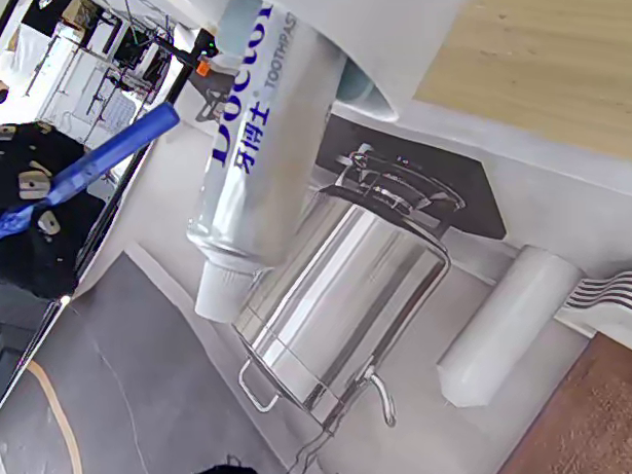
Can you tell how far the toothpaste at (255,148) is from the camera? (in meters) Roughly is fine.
0.17 m
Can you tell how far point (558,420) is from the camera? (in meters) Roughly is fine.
0.49 m
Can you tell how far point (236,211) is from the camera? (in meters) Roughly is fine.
0.17 m
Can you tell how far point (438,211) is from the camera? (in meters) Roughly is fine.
0.66 m
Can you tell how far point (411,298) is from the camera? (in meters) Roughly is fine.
0.63 m
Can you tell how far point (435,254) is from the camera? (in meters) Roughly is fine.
0.64 m
